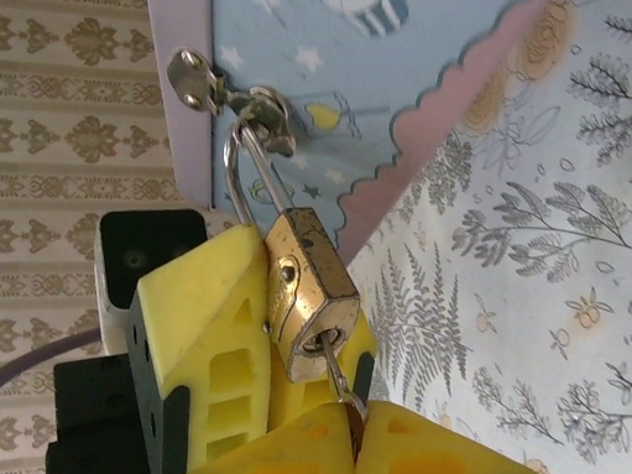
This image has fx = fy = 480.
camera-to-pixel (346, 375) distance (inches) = 4.9
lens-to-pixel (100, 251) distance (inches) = 7.4
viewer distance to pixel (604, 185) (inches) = 5.5
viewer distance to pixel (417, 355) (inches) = 10.9
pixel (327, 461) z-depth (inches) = 2.7
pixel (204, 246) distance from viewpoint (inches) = 4.6
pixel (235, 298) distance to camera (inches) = 4.2
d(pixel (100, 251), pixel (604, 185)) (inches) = 7.0
